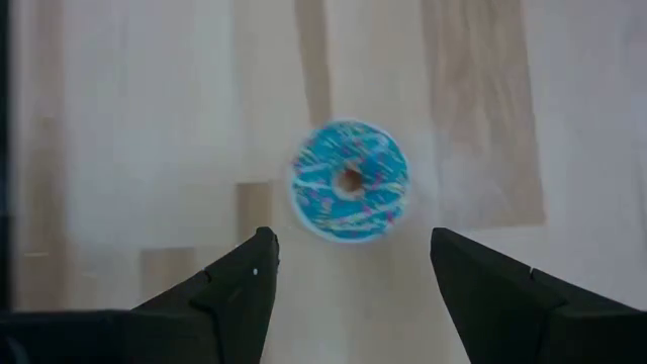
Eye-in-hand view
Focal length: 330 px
Distance of the blue donut near [347, 216] from the gripper fingertips, in cm?

About 1.7 cm

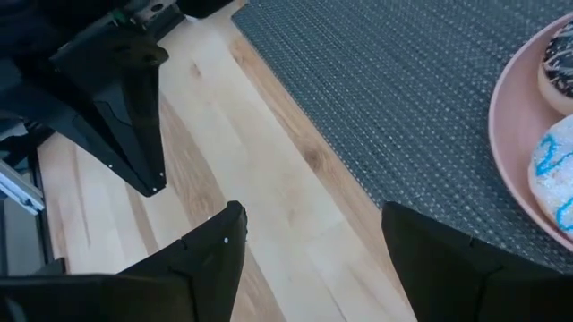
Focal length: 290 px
Distance of the small donut near [556, 67] from the gripper fingertips, in cm?

About 20.0 cm

